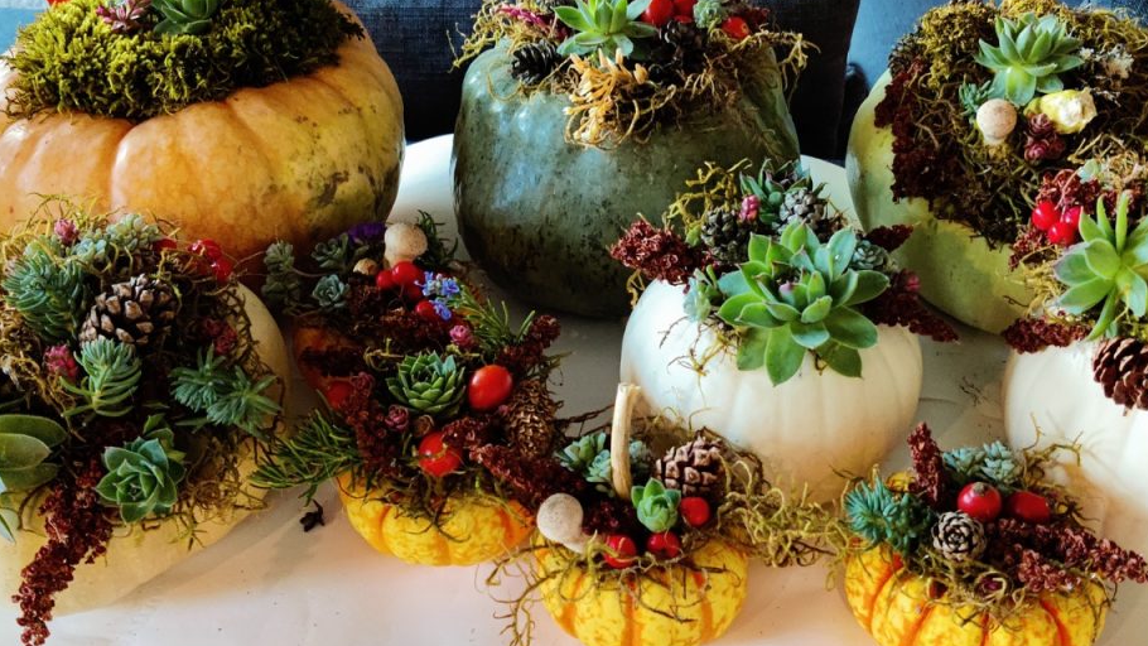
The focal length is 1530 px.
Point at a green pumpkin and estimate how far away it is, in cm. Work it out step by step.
Pixel: (580, 186)
Opposite edges: (458, 216), (792, 121)
Apparent span = √((792 - 458)² + (216 - 121)²) = 347 px
Real span ≈ 19.4 cm
Distance from the camera = focal length × real span / apparent span = 1530 × 19.4 / 347 = 85.5 cm
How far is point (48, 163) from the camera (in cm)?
80.7
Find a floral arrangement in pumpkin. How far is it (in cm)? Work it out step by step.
Pixel: (410, 385)
Opposite edges: (331, 240), (503, 550)
Apparent span = √((503 - 331)² + (550 - 240)²) = 355 px
Real span ≈ 17.5 cm
Distance from the camera = focal length × real span / apparent span = 1530 × 17.5 / 355 = 75.4 cm
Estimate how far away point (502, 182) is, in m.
0.865
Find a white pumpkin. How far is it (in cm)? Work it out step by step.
Pixel: (781, 411)
Opposite edges: (623, 352), (903, 433)
Apparent span = √((903 - 623)² + (433 - 352)²) = 291 px
Real span ≈ 14.3 cm
Distance from the camera = focal length × real span / apparent span = 1530 × 14.3 / 291 = 75.2 cm
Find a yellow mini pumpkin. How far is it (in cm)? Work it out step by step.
Pixel: (442, 541)
Opposite edges: (346, 515), (527, 534)
Apparent span = √((527 - 346)² + (534 - 515)²) = 182 px
Real span ≈ 8.9 cm
Distance from the camera = focal length × real span / apparent span = 1530 × 8.9 / 182 = 74.8 cm
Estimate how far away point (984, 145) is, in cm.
80.8
